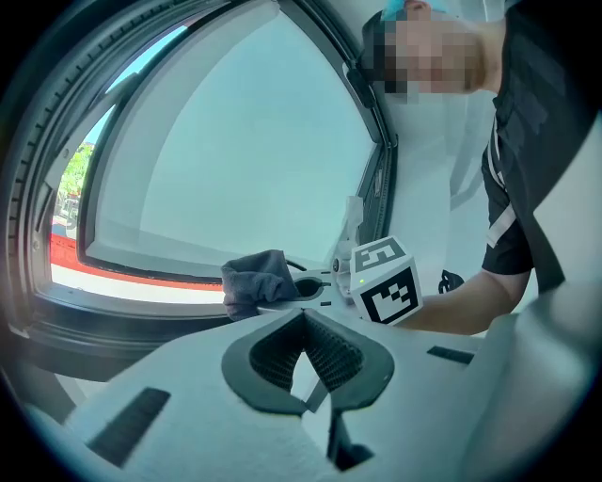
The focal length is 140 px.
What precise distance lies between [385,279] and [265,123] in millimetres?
381

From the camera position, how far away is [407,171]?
0.569 metres

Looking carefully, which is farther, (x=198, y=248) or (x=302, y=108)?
(x=302, y=108)

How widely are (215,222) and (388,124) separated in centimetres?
80.3

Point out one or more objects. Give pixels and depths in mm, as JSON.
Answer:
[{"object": "cloth", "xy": [256, 280], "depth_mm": 160}]

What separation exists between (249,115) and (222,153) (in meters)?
0.110

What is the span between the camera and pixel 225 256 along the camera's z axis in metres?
0.314

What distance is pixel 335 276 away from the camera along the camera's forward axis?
17.5 centimetres

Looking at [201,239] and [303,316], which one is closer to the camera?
[303,316]

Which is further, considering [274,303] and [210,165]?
[210,165]

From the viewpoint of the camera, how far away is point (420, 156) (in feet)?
1.724

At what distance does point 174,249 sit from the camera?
0.230 m

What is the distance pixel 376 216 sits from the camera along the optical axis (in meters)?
0.600

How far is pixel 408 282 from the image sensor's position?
10.8cm

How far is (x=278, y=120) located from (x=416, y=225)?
0.644m

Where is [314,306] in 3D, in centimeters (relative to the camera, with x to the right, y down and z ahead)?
(1.5, 7.3, 14.6)

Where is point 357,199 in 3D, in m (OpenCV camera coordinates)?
(0.265, -0.188, 0.620)

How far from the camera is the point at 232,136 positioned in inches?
9.49
